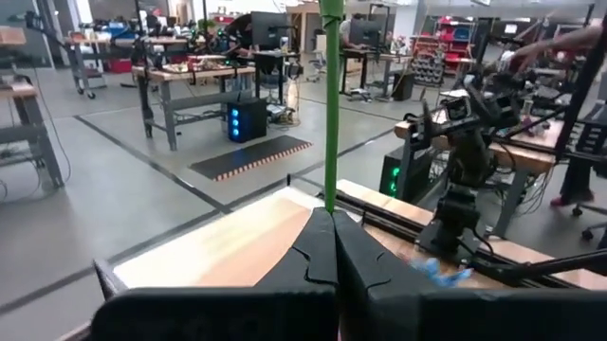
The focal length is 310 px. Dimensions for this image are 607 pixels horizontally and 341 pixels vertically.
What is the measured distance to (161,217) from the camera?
2.298m

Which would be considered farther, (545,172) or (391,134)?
(391,134)

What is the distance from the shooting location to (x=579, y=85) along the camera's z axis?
1.358 metres

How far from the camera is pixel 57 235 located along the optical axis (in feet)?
6.760

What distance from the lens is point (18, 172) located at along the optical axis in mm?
2753

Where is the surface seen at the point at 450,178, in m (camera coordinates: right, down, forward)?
(0.329, 0.013, 0.696)

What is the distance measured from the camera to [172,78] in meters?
3.137

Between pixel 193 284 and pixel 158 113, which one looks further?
pixel 158 113

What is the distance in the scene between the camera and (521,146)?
150.8 centimetres

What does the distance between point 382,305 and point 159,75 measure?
3.557 meters

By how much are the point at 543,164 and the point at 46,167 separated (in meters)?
3.416

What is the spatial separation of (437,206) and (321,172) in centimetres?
238.8

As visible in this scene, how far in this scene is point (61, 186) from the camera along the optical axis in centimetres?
259.7

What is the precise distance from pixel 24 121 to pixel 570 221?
4.393 m

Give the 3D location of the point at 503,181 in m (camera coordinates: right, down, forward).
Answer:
(1.611, 0.069, 2.483)

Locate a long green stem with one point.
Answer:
[331, 113]

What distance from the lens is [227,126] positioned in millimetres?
3949

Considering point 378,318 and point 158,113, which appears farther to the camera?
point 158,113
